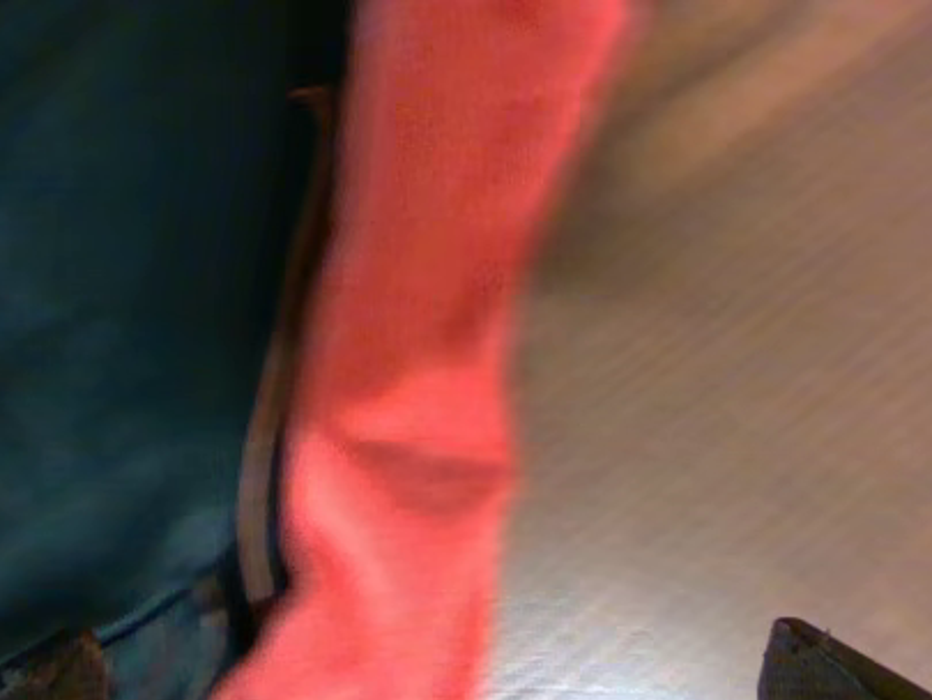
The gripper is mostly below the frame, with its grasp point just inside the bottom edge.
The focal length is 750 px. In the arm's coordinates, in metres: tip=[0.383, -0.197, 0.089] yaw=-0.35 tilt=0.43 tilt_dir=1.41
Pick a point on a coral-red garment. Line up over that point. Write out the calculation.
Coral-red garment: at (413, 394)
Spot straight below the gripper: (459, 549)
Gap right in the image ≈ -0.012 m
Gap up in the image ≈ 0.038 m
Image right, in the arm's axes = (cos(yaw), sin(yaw)) = (cos(-0.35), sin(-0.35)) = (0.939, -0.343)
Image up, in the arm's axes = (-sin(yaw), cos(yaw)) = (0.343, 0.939)
Move = gap right · image right + gap up · image up = -0.012 · (0.939, -0.343) + 0.038 · (0.343, 0.939) = (0.002, 0.040) m
Target = tip + move = (0.383, -0.197) + (0.002, 0.040) = (0.385, -0.157) m
Length of the move = √(0.002² + 0.040²) = 0.040 m
Lined up before the move (within 0.02 m)? 0.040 ≥ 0.02, so no
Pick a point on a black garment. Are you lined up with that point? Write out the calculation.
Black garment: at (42, 346)
Spot straight below the gripper: (459, 549)
Gap right in the image ≈ -0.110 m
Gap up in the image ≈ 0.050 m
Image right, in the arm's axes = (cos(yaw), sin(yaw)) = (cos(-0.35), sin(-0.35)) = (0.939, -0.343)
Image up, in the arm's axes = (-sin(yaw), cos(yaw)) = (0.343, 0.939)
Move = gap right · image right + gap up · image up = -0.110 · (0.939, -0.343) + 0.050 · (0.343, 0.939) = (-0.086, 0.085) m
Target = tip + move = (0.383, -0.197) + (-0.086, 0.085) = (0.297, -0.112) m
Length of the move = √((-0.086)² + 0.085²) = 0.121 m
Lined up (within 0.02 m)? 0.121 ≥ 0.02, so no
